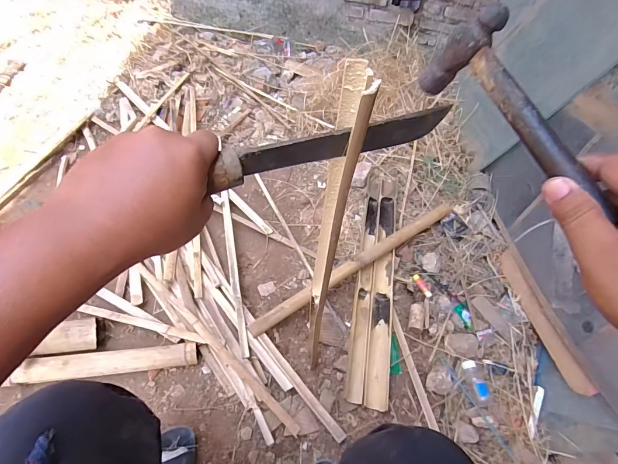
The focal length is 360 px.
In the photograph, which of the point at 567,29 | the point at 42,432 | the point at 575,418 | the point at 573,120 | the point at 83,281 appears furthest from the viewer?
the point at 567,29

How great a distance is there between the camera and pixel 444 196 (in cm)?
125.5

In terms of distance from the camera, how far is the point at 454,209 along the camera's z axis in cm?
117.7

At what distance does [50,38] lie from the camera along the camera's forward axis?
5.256 feet

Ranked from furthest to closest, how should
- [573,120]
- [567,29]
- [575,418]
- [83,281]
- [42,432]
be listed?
[567,29] > [573,120] > [575,418] > [42,432] > [83,281]

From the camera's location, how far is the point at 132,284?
2.969 ft

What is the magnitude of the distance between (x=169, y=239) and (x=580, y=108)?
124.5 cm

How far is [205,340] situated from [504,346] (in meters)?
0.735

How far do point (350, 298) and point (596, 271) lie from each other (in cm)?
81.2

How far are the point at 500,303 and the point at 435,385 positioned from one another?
0.327 meters

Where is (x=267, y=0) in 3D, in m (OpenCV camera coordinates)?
(-0.207, -1.155, 1.798)

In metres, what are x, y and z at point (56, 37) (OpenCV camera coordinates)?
(-1.143, -0.882, 1.620)

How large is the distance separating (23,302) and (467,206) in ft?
3.947

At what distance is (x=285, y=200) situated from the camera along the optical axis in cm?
123.5

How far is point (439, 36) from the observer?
1792 millimetres

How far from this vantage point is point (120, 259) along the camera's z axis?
218 millimetres

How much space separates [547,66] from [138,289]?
1.485m

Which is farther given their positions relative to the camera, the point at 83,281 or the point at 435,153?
the point at 435,153

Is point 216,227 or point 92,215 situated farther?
point 216,227

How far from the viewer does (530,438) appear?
31.74 inches

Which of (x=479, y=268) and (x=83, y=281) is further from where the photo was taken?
(x=479, y=268)

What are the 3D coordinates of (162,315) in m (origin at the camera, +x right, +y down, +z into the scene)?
(-0.369, 0.211, 0.904)

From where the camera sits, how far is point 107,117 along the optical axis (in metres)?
1.363
